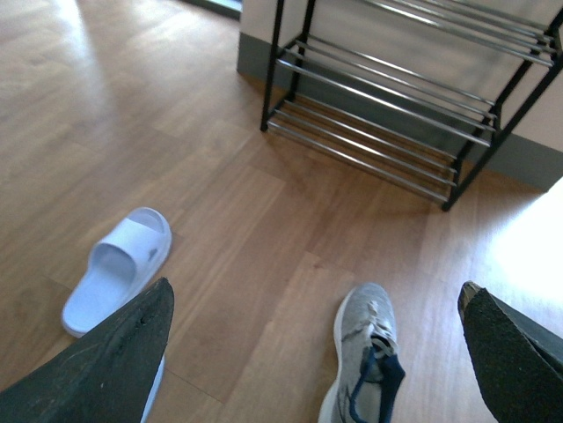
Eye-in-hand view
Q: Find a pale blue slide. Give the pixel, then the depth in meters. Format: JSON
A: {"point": [120, 268], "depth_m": 0.584}
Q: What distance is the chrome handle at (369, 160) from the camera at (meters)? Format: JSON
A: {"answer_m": null}
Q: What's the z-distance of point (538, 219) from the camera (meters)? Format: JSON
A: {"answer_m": 0.830}
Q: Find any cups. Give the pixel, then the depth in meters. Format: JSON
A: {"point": null, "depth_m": null}
